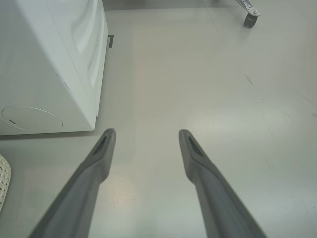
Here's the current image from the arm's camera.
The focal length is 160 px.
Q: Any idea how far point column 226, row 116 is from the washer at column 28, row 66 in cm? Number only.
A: 41.7
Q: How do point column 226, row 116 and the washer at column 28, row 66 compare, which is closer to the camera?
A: washer at column 28, row 66
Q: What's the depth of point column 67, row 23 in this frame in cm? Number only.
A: 22.9
